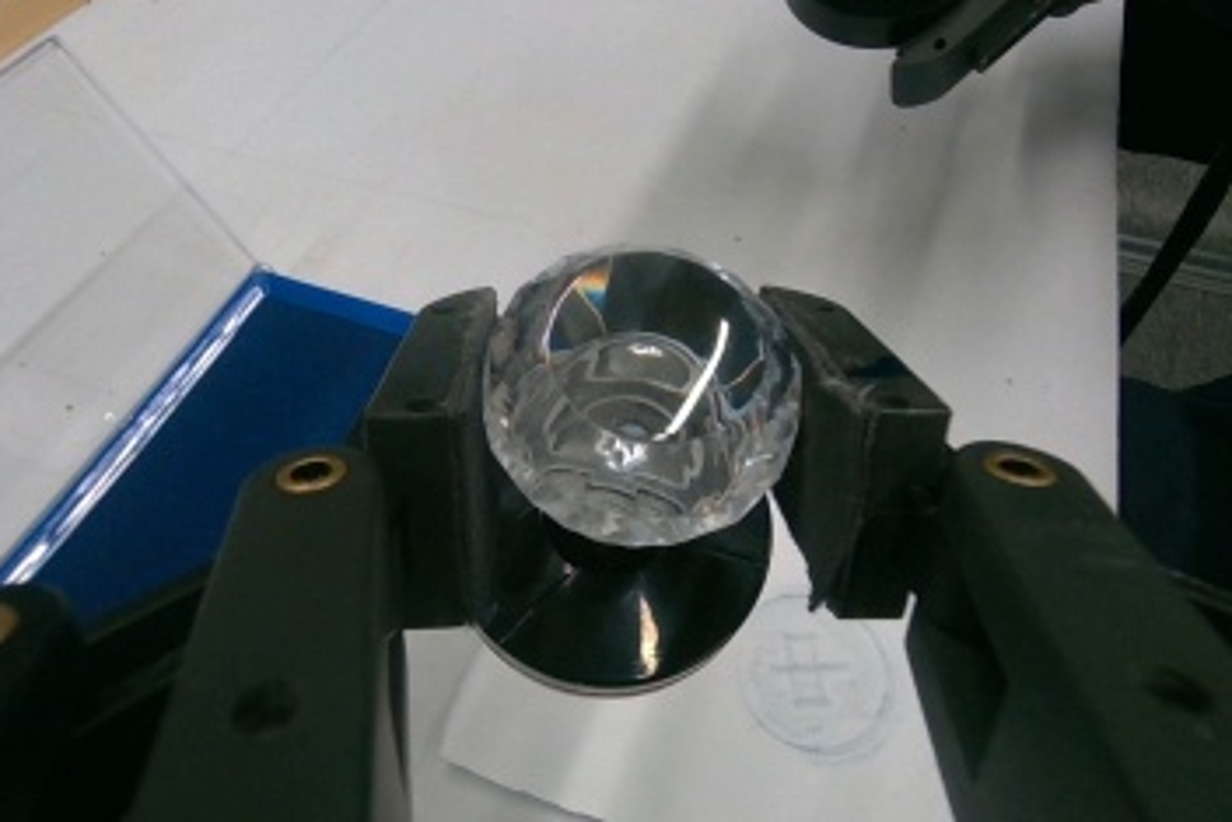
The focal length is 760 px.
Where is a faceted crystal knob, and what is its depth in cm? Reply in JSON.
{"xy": [642, 369], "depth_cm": 8.4}
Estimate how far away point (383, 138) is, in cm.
32.1
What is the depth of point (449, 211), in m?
0.29
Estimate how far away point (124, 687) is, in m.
0.07
